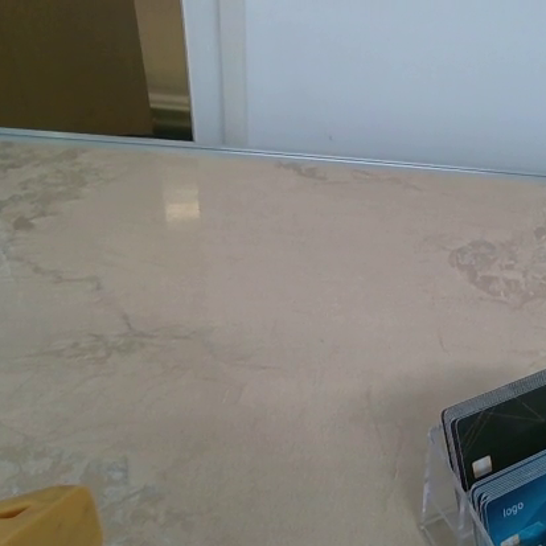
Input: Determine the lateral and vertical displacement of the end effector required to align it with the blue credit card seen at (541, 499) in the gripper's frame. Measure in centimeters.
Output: In the tool frame, pointing the fingers straight at the blue credit card seen at (541, 499) calls for a shift of 9.2 centimeters right and 11.3 centimeters down.
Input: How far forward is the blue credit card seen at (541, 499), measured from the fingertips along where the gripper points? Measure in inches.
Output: About 4.4 inches along the axis.
